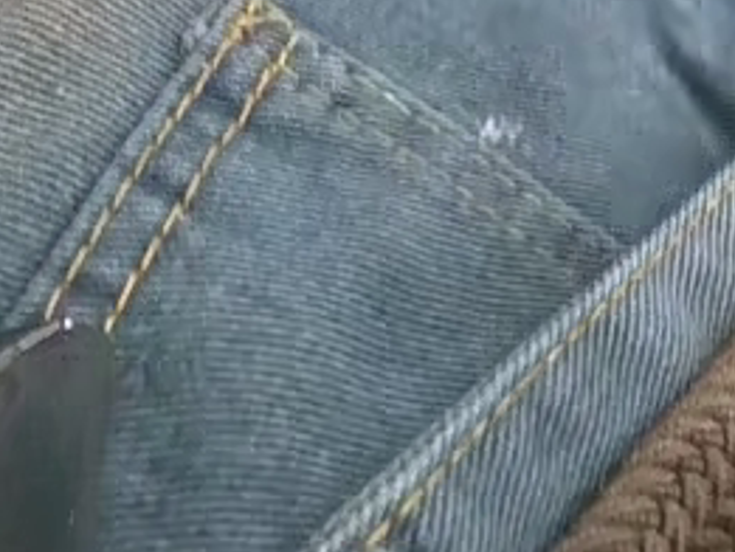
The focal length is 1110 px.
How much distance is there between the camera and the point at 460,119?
0.134 m

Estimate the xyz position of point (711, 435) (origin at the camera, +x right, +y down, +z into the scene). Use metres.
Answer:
(0.032, 0.015, 0.102)

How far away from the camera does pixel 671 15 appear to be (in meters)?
0.157

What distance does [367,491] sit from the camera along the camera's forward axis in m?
0.093

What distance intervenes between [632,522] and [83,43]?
7.3cm

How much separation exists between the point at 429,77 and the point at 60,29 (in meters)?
0.044

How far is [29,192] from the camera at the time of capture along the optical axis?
10.7cm

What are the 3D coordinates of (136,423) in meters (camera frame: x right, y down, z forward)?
(-0.021, 0.014, 0.101)

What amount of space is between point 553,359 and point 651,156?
4.8cm

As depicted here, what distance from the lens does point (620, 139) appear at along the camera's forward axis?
143 mm

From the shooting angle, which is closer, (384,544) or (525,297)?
(384,544)

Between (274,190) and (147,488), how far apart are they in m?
0.036

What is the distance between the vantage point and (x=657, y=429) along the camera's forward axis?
0.346 ft

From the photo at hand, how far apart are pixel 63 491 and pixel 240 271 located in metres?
0.039

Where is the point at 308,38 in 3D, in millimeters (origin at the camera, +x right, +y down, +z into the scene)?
(-7, -27, 130)

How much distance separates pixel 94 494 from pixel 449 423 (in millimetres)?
32

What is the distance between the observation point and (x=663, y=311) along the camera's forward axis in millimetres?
115

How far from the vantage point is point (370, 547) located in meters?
0.089

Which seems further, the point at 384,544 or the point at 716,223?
the point at 716,223

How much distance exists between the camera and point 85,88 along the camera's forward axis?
4.49 inches
